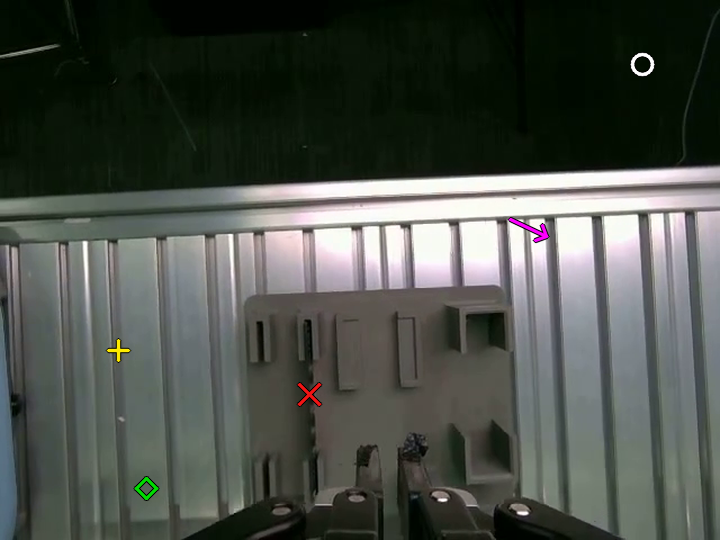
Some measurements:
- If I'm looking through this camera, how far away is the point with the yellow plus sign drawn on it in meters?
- About 0.356 m
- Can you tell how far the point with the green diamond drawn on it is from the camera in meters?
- About 0.355 m
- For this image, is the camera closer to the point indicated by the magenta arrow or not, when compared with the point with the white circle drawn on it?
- Yes
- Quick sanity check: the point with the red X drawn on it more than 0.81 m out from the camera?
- No
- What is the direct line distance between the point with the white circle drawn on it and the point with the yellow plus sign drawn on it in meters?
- About 1.423 m
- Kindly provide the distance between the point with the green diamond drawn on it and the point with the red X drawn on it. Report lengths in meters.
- About 0.154 m
